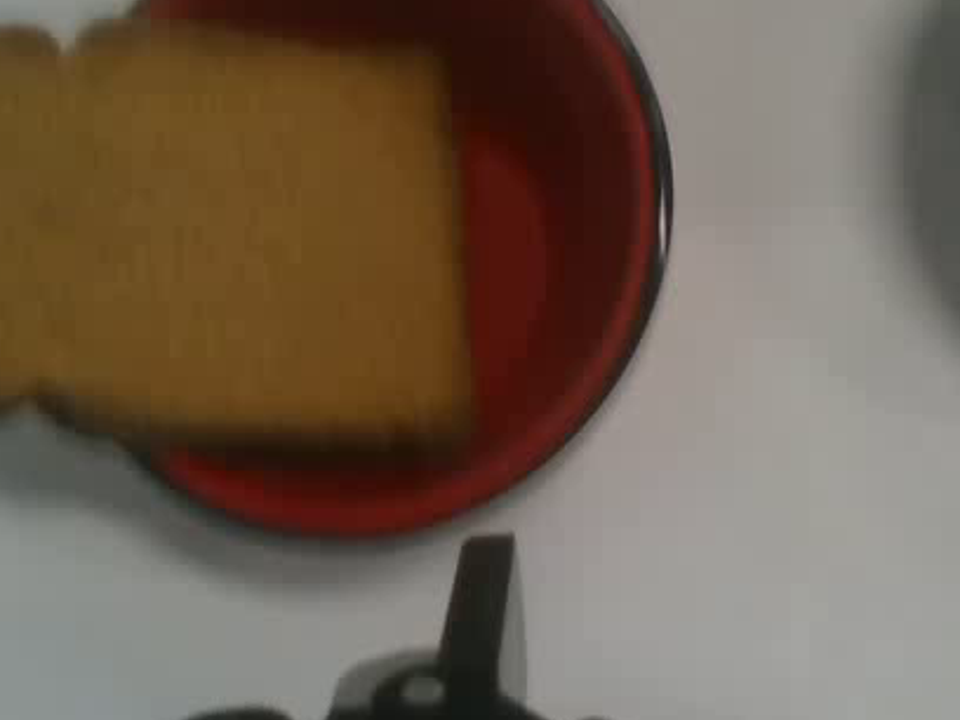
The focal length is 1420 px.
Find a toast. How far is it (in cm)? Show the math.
Position in the image: (175, 231)
Edges: (181, 440), (188, 26)
Span in pixels = √((188 − 181)² + (440 − 26)²) = 414 px
True span ≈ 10.3 cm
Depth = focal length × true span ÷ span in pixels = 1420 × 10.3 ÷ 414 = 35.3 cm
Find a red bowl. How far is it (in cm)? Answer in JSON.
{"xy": [556, 109], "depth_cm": 37.5}
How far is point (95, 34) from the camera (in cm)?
35.8
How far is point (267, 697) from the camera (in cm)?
38.2
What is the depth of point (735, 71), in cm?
38.8
